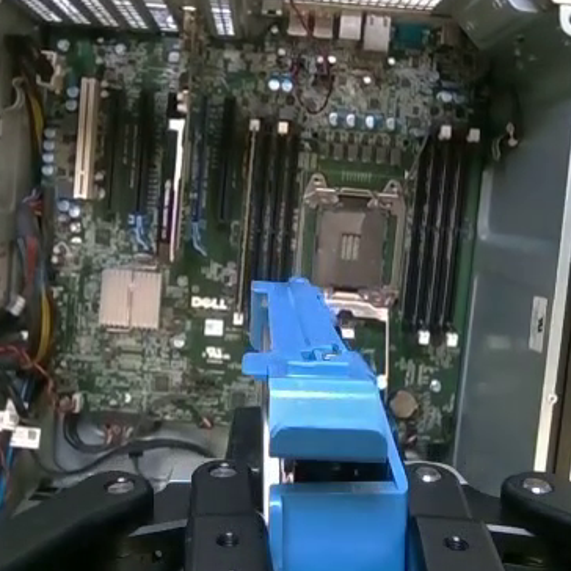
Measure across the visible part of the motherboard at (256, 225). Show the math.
Real size ≈ 31.0 cm
Opposite edges: (53, 213), (471, 239)
Size in pixels = sqrt((471 - 53)^2 + (239 - 213)^2) = 419 px
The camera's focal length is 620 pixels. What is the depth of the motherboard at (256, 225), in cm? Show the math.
Distance = focal length * real size / size in pixels = 620 * 31.0 / 419 = 45.9 cm
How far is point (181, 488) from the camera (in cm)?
11.9
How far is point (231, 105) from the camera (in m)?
0.448
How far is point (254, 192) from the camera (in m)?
0.457
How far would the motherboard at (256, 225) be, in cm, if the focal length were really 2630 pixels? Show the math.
Distance = focal length * real size / size in pixels = 2630 * 31.0 / 419 = 194.6 cm
